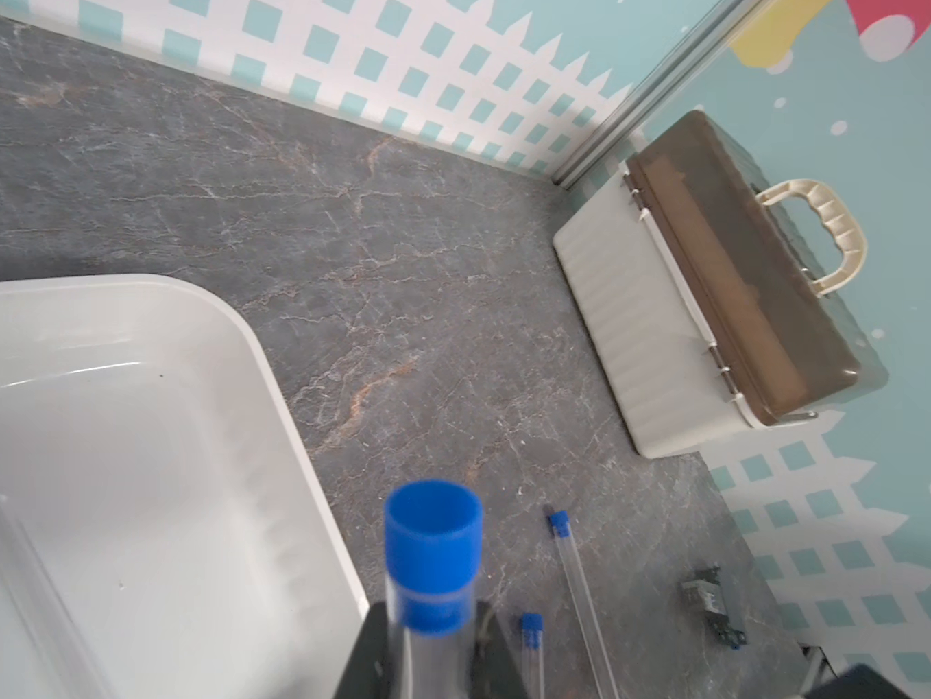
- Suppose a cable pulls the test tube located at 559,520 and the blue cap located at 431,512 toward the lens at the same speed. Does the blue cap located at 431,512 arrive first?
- yes
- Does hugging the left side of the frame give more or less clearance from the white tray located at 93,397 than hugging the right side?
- less
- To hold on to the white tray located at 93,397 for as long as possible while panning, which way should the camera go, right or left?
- left
